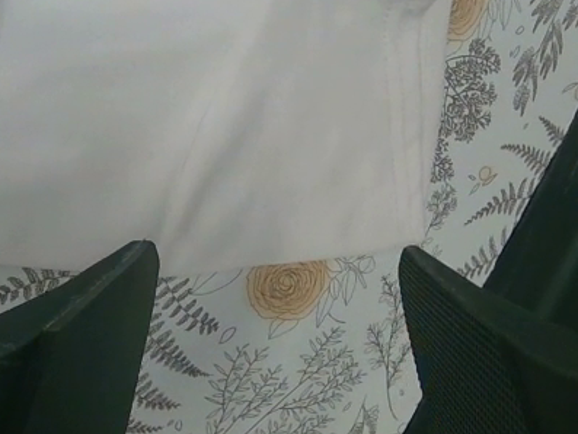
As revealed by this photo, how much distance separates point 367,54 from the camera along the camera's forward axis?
0.794ft

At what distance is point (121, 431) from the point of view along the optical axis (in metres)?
0.124

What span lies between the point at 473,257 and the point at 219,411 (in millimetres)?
152

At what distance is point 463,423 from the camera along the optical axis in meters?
0.099

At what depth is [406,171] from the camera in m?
0.269

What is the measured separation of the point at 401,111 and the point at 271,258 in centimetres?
8.8

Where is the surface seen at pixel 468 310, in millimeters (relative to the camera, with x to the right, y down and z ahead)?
(30, 16, 98)

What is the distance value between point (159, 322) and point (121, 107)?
9.0cm

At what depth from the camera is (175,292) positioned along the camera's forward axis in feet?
0.776

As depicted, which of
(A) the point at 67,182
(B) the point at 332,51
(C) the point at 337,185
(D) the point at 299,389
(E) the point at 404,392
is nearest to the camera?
(A) the point at 67,182

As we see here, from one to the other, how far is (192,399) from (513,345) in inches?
7.82

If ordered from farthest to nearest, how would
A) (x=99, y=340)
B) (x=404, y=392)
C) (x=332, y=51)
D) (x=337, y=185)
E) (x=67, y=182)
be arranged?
(x=404, y=392), (x=337, y=185), (x=332, y=51), (x=67, y=182), (x=99, y=340)

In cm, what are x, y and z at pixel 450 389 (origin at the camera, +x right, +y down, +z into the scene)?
(2.9, 3.1, 10.6)

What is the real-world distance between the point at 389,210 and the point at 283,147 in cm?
6.5

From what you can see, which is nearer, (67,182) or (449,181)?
(67,182)

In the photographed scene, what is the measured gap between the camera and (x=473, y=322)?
9.4 cm

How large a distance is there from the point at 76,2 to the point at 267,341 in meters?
0.162

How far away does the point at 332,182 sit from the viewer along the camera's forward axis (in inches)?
9.98

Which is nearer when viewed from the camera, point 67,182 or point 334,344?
point 67,182

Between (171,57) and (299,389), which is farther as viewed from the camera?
(299,389)

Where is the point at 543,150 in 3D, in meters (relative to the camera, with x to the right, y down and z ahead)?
(0.136, -0.035, 0.304)

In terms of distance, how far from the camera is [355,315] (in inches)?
11.10

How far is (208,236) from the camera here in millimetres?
235
